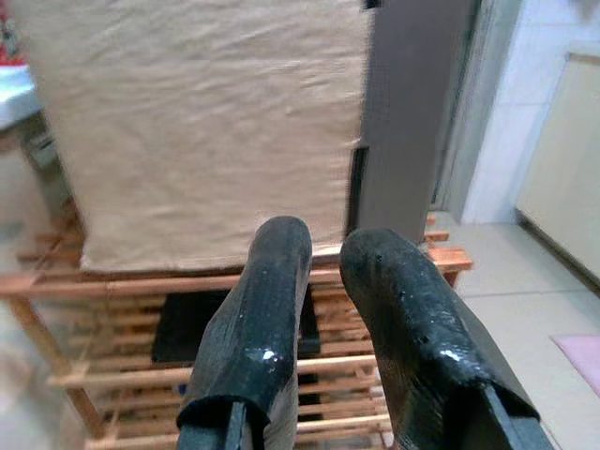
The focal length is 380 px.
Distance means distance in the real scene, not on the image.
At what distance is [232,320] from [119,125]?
0.366 m

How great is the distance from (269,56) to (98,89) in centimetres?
16.3

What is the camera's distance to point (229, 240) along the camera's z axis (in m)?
0.441

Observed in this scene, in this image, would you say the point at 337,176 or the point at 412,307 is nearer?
the point at 412,307

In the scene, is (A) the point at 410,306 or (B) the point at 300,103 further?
(B) the point at 300,103

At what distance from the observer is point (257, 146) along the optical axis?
388 millimetres

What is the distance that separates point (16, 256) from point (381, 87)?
1.956 feet

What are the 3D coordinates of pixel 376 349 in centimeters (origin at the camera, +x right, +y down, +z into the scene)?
(1.8, 2.8, 8.6)

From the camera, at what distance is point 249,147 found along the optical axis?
0.387m

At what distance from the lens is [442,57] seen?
363 mm

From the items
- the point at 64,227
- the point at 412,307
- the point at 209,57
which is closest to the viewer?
the point at 412,307

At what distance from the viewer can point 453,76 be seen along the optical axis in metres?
0.379

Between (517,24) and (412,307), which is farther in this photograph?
(517,24)

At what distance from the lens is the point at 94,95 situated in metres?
0.353

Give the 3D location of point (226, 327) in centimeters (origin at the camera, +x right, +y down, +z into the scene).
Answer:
(-1.2, 1.7, 6.2)

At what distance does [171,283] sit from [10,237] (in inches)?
12.33

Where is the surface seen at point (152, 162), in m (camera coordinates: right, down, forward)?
(-0.152, -0.064, 0.389)

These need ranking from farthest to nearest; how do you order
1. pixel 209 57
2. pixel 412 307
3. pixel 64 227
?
pixel 64 227, pixel 209 57, pixel 412 307

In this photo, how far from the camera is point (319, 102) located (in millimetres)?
370

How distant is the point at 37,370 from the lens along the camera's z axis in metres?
0.634

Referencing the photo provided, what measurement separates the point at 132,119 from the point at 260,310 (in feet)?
1.184

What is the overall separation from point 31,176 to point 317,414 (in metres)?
0.714

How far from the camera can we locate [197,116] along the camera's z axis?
368mm
